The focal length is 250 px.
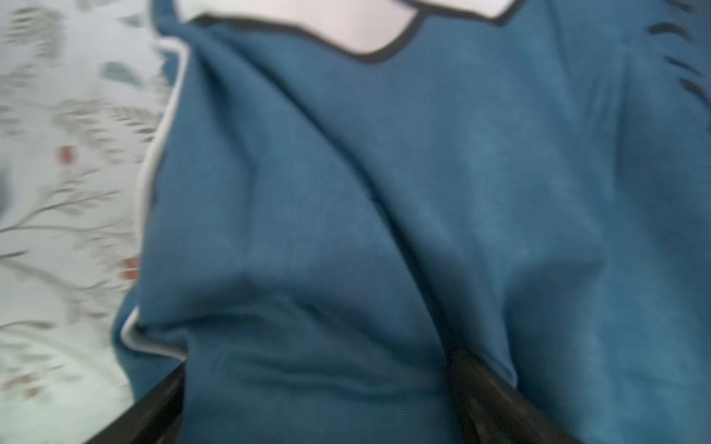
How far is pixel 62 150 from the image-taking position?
0.407 feet

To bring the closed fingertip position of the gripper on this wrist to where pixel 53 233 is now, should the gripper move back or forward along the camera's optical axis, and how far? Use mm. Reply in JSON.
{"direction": "forward", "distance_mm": 21}

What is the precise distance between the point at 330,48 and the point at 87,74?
0.134m

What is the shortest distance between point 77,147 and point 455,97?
184mm

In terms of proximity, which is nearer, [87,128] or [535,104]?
[535,104]

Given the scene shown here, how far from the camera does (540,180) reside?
0.321ft

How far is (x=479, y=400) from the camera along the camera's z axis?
0.251ft

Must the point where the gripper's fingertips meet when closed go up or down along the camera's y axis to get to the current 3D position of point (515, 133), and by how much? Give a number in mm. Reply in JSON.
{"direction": "up", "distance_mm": 83}

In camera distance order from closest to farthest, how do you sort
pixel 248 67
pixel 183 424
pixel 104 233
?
pixel 183 424 < pixel 248 67 < pixel 104 233

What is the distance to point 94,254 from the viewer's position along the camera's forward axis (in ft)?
0.390

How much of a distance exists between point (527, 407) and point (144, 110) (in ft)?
0.640

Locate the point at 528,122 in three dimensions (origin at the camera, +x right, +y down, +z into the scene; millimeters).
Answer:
(76, -38, 102)

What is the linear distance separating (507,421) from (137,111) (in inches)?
7.81

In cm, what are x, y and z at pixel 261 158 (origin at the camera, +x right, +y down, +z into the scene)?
(-3.1, -2.1, 9.2)

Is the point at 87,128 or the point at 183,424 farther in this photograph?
the point at 87,128

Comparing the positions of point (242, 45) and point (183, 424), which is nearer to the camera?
point (183, 424)

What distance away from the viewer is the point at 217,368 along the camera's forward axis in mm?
77

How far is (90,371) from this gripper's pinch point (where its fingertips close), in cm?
11.6

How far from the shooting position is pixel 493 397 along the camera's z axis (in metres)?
0.071

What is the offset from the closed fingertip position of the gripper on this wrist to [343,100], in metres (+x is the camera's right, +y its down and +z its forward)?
(-0.001, -0.096, 0.005)

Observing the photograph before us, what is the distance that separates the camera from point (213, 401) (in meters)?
0.075

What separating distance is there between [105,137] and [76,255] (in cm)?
5.7

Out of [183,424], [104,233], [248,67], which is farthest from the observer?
[104,233]

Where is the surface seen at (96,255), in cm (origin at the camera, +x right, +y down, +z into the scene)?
(-11.9, 1.6, 11.9)

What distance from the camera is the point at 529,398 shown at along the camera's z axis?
62mm

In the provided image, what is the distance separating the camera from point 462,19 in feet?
0.379

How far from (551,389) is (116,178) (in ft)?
0.707
